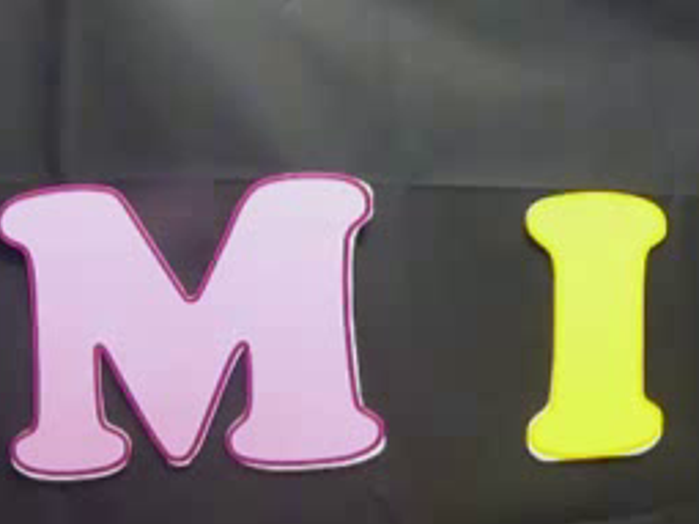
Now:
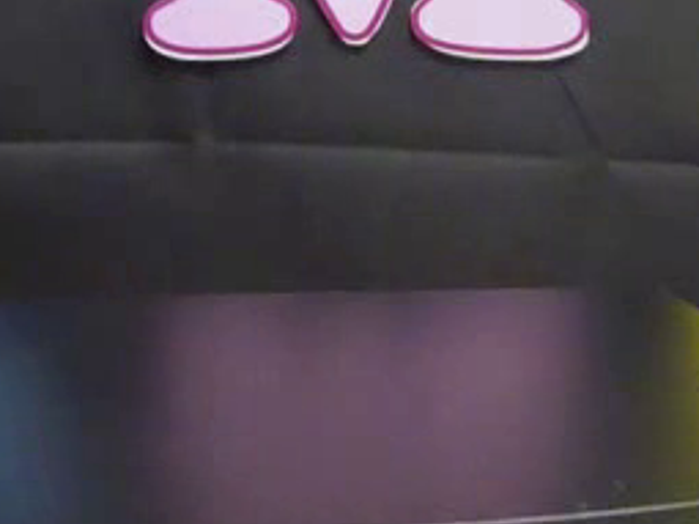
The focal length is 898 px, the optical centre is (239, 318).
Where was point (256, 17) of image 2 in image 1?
[97, 446]
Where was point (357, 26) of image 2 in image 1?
[180, 450]
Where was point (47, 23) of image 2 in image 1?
out of view
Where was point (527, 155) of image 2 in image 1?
out of view
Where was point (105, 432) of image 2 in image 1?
out of view
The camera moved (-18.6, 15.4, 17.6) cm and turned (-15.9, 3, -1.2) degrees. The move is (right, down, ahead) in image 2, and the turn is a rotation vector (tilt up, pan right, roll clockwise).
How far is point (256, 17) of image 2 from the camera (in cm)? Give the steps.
In image 1: (97, 446)
Lens distortion: too large to triangulate
Depth by eye ≈ 63.5 cm
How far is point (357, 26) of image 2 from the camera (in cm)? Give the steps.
In image 1: (180, 450)
Lens distortion: too large to triangulate
Depth by eye ≈ 64.4 cm
